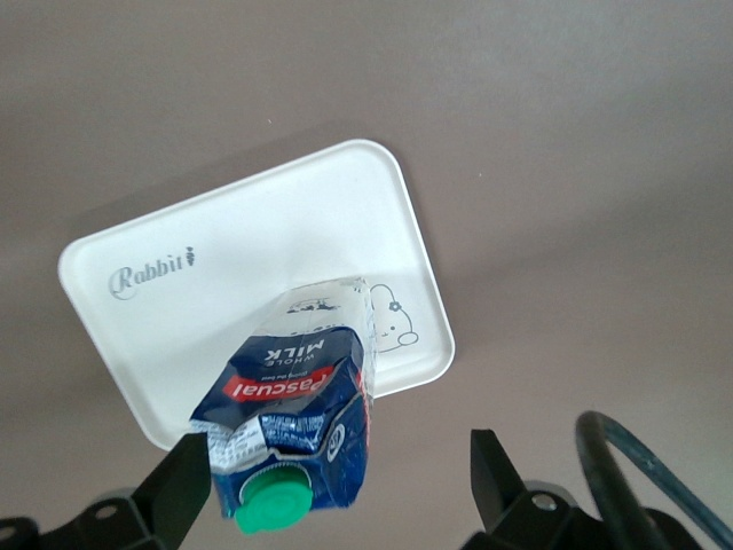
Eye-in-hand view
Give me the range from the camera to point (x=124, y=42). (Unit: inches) about 13.2 in
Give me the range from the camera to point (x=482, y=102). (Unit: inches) about 13.4 in
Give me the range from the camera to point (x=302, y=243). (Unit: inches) about 14.6 in
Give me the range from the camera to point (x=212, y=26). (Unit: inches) about 13.0 in
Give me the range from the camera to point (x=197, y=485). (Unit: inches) about 5.5 in
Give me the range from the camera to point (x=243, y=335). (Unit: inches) about 15.6 in
